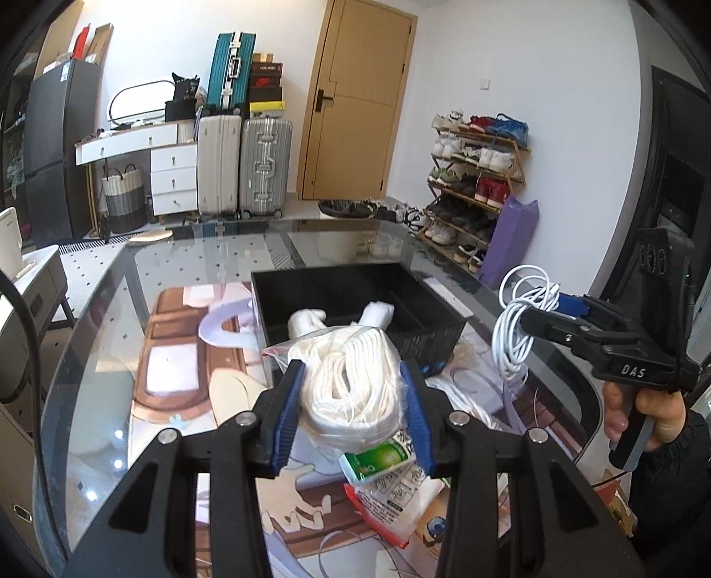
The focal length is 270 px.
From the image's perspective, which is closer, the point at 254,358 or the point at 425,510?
the point at 425,510

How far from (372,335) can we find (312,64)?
273.4 cm

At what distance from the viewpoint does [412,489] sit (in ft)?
0.48

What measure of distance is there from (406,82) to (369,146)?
2.587ft

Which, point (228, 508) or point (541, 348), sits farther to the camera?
point (541, 348)

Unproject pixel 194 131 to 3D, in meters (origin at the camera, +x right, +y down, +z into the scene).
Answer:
(-1.106, -1.143, 1.412)

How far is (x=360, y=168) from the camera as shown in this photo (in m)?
2.53

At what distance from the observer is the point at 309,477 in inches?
6.49

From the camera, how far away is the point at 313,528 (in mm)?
130

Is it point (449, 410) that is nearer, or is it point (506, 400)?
point (449, 410)

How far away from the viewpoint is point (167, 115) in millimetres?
1346

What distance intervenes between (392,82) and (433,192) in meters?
1.24

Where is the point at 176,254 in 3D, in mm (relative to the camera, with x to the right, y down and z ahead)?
(-321, -75, 415)

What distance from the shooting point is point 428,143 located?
6.641 ft

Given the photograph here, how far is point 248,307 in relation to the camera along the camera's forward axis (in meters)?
0.32

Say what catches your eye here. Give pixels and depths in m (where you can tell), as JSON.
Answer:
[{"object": "glass table", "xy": [111, 338]}, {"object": "red-edged packet", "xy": [395, 503], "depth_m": 0.138}, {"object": "black box", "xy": [426, 307], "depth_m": 0.282}, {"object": "green-and-white packet", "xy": [377, 458], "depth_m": 0.153}]

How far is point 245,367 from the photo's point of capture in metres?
0.24
